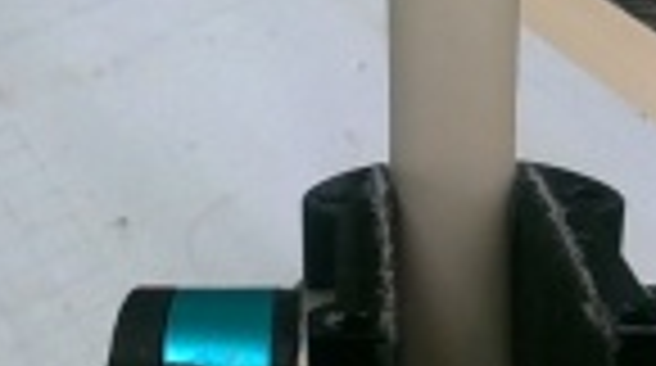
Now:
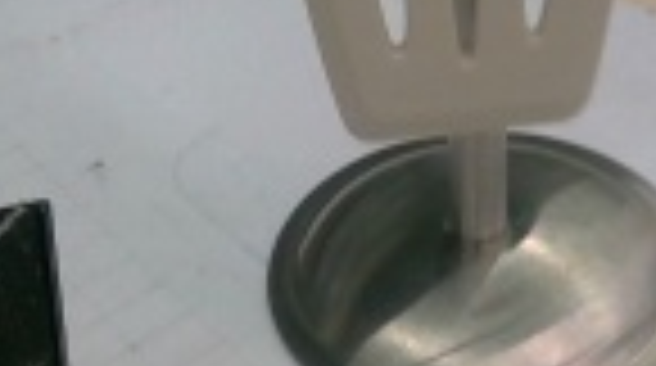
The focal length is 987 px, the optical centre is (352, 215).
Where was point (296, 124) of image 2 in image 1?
hidden
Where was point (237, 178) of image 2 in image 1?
[242, 254]
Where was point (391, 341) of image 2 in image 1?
out of view
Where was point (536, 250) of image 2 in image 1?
out of view
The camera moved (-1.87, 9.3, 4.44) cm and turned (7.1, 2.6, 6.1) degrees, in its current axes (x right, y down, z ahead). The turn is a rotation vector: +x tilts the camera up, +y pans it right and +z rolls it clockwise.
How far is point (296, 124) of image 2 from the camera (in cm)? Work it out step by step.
Same point in image 1: hidden, so can't triangulate
Depth: about 41.7 cm
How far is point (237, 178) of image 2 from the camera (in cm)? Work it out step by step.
Same point in image 1: (242, 254)
Lens distortion: small
With the camera's turn undone = (242, 254) rotated by (-7.1, -2.6, -6.1) degrees = (206, 392)
Parallax in y = 392 - 178 = 214 px
Pixels from centre = 392 - 215 = 177 px
Depth = (focal length * move down - pixels from centre * move ahead) / parallax = (987 * 9.3 - 177 * 4.44) / 214 = (9179.1 - 785.88) / 214 = 8393.22 / 214 = 39.2 cm
